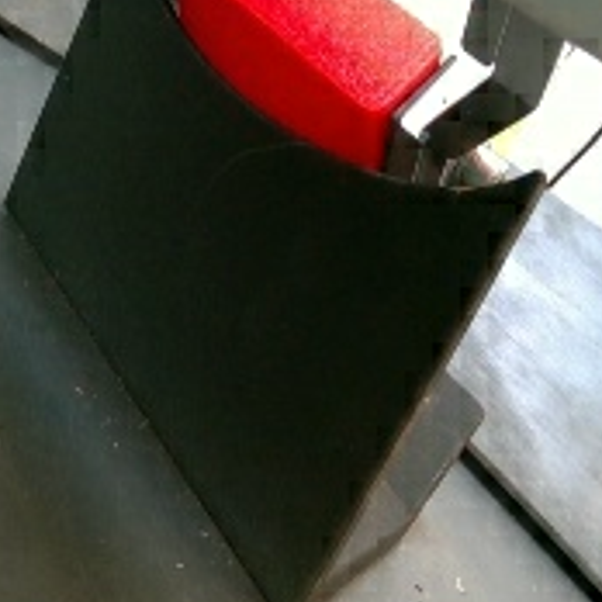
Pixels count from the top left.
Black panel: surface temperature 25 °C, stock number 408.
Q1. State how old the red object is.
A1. Can't tell from the photo

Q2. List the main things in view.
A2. Black panel with a curved edge, red block, grey metallic parts, grey surface

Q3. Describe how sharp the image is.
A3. Soft and slightly blurry

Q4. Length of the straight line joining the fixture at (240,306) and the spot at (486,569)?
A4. 13.9 centimetres

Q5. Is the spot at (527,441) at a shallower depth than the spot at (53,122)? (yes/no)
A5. No

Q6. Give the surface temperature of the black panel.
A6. 25 °C

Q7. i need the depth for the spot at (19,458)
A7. 8.5 centimetres

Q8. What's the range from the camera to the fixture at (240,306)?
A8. 11.3 centimetres

